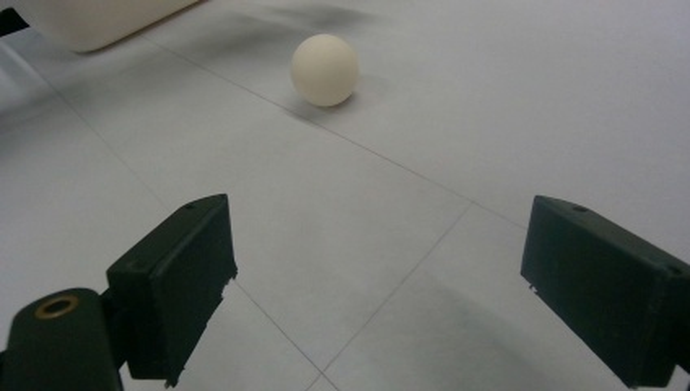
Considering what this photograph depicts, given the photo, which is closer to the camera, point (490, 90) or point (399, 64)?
point (490, 90)

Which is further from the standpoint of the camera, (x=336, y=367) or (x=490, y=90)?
(x=490, y=90)

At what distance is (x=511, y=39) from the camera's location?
240 mm

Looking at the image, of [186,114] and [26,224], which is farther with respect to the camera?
[186,114]

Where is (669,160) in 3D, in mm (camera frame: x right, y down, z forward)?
(142, -15, 154)

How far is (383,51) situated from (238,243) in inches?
6.92

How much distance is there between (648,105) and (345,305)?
0.183 metres

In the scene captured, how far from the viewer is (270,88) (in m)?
0.245

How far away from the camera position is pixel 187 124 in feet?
0.763

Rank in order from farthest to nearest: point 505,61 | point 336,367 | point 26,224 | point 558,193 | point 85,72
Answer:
1. point 85,72
2. point 505,61
3. point 26,224
4. point 558,193
5. point 336,367

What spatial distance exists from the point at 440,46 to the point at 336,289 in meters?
0.193

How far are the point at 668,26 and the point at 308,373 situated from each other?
29.1 cm

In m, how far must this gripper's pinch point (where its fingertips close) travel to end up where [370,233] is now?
0.042

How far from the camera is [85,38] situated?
323mm

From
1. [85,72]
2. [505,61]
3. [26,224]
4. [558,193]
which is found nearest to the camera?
[558,193]

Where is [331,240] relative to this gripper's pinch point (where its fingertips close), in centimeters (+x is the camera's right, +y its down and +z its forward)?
(-1.5, 1.3, 4.1)

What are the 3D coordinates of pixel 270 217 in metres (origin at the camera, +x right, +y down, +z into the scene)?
(-0.035, 0.011, 0.167)

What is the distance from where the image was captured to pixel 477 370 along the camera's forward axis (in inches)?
4.38

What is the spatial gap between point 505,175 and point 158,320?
150 mm

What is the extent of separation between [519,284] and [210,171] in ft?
0.528

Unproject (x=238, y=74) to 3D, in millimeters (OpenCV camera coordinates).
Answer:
(-80, -91, 267)

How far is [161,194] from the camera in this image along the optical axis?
0.626 feet

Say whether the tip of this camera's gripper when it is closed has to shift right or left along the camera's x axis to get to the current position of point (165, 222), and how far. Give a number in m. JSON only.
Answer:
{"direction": "left", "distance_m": 0.049}

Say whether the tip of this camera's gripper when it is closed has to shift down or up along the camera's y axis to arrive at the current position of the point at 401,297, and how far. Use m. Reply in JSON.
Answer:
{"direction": "down", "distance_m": 0.031}

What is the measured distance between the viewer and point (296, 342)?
0.126m

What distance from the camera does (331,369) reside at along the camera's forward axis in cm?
11.9

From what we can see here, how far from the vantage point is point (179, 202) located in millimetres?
184
